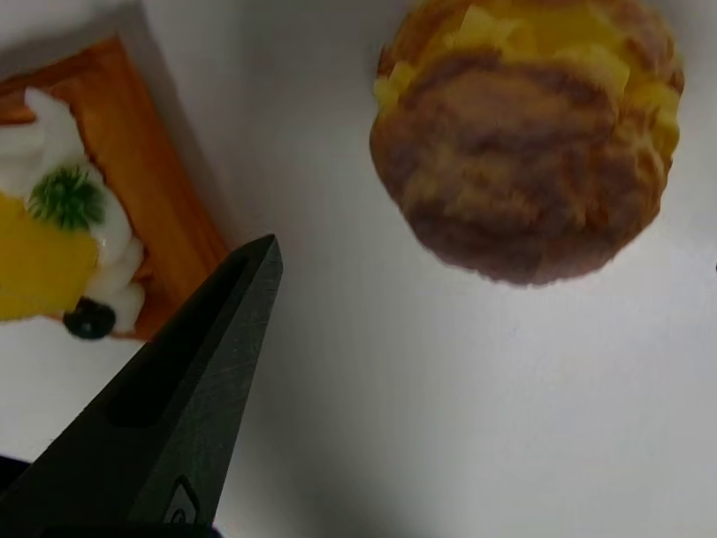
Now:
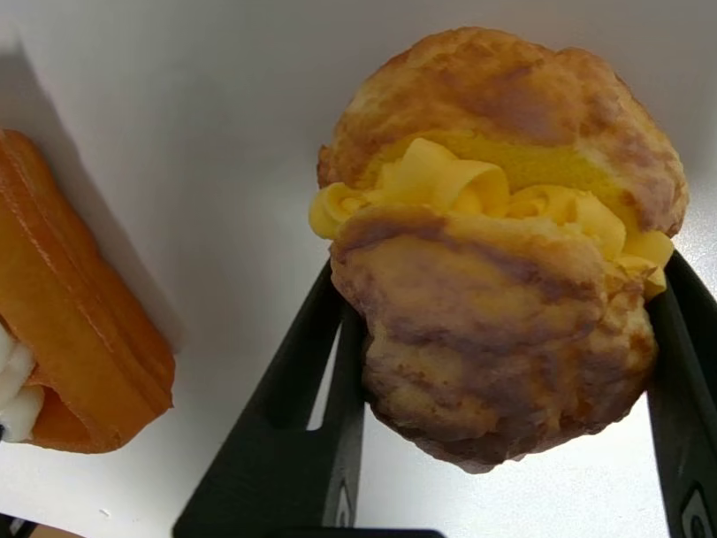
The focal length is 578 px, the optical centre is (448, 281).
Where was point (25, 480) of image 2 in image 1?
hidden
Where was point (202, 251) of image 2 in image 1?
[273, 179]
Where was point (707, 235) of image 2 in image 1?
[702, 142]
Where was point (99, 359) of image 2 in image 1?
[193, 257]
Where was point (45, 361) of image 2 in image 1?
[153, 253]
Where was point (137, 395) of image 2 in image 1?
hidden
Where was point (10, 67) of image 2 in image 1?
[128, 16]
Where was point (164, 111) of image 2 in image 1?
[249, 50]
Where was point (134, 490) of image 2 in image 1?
hidden
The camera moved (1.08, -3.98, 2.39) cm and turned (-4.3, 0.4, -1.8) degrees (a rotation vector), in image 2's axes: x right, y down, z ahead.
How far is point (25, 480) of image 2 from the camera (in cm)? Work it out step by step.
Match in image 1: hidden, so can't triangulate
Depth by eye ≈ 22.1 cm
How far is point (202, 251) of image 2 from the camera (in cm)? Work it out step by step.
Match in image 1: (273, 179)
Lens distortion: small
Without the rotation = (273, 179) rotated by (4.3, -0.4, 1.8) degrees = (270, 128)
Parallax in y = 128 - 251 = -123 px
Pixels from centre = 128 - 281 = -153 px
Depth = (focal length × move down - pixels from centre × move ahead) / parallax = (578 × (-3.98) - (-153) × 2.39) / (-123) = (-2300.44 - (-365.67)) / (-123) = -1934.77 / (-123) = 15.7 cm
